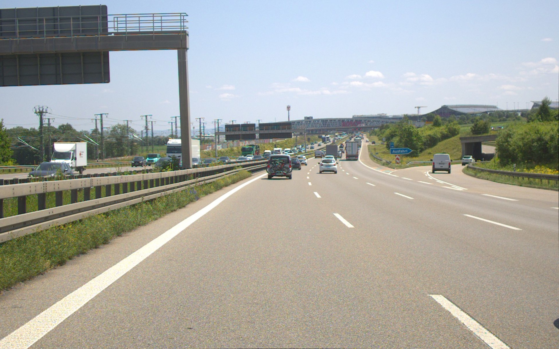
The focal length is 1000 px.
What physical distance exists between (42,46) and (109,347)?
4803 cm

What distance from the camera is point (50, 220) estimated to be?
1504 centimetres

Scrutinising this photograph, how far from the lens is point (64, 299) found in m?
11.0

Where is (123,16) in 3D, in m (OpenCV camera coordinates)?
(-8.29, -8.29, 53.79)

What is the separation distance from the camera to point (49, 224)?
15.3m

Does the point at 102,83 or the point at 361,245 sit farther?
the point at 102,83

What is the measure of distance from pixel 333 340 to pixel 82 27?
48233mm

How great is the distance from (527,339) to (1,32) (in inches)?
1949

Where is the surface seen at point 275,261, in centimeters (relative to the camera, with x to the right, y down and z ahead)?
(-3, 138, 1528)

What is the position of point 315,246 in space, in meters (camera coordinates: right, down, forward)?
(0.68, 1.36, 18.03)

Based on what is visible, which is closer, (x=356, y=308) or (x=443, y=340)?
(x=443, y=340)

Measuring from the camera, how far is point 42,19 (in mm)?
55454

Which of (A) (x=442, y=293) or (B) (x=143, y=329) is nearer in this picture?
(B) (x=143, y=329)

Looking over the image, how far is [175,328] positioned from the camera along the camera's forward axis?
29.8ft

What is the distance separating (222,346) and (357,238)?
1199cm

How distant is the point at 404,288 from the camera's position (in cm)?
1223

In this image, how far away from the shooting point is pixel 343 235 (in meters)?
21.1

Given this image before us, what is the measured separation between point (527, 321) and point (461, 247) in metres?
8.39

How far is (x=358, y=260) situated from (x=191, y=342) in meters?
7.28

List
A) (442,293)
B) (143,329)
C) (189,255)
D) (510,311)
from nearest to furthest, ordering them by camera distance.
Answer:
1. (143,329)
2. (510,311)
3. (442,293)
4. (189,255)

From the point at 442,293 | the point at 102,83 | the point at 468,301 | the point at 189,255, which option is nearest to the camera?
the point at 468,301

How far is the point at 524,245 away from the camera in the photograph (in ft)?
62.1

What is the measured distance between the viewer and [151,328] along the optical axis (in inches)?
362
